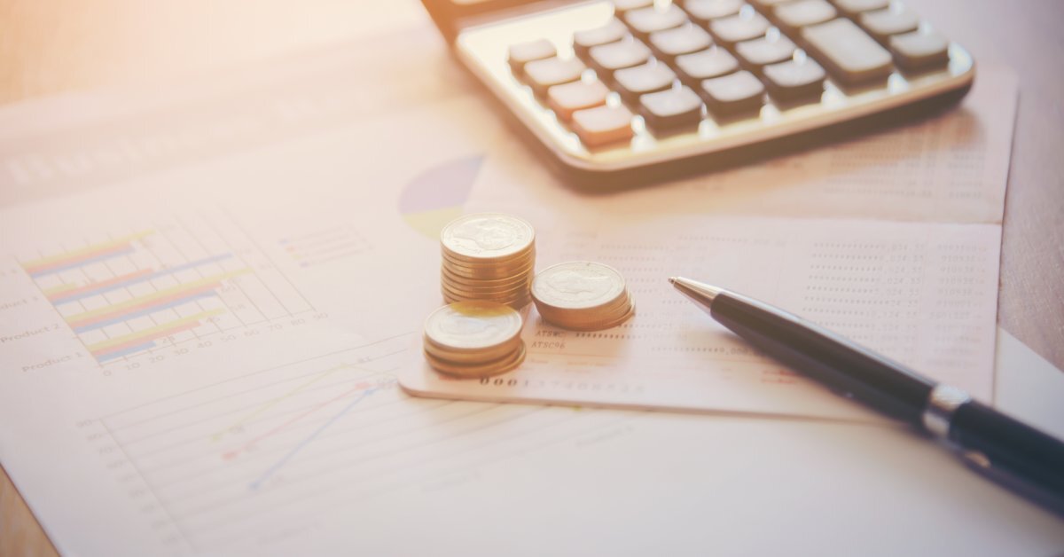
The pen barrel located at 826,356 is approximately 1.2 centimetres in width.
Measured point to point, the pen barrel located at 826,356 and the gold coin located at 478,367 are 8.5 centimetres apart.
